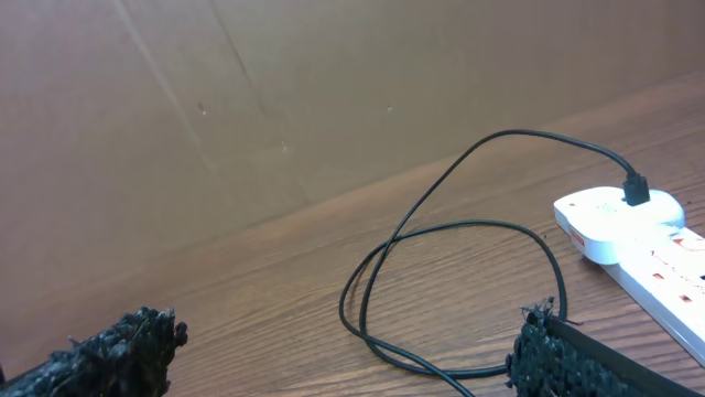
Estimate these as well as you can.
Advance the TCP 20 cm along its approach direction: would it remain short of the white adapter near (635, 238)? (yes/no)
No
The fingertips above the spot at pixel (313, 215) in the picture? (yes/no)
No.
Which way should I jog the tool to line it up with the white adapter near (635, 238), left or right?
Going by the photo, right.
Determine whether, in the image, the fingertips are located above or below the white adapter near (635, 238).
In the image, the fingertips are below the white adapter near (635, 238).
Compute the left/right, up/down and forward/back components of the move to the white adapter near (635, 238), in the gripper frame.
It's 20.6 cm to the right, 6.3 cm down and 15.0 cm forward in the gripper's frame.
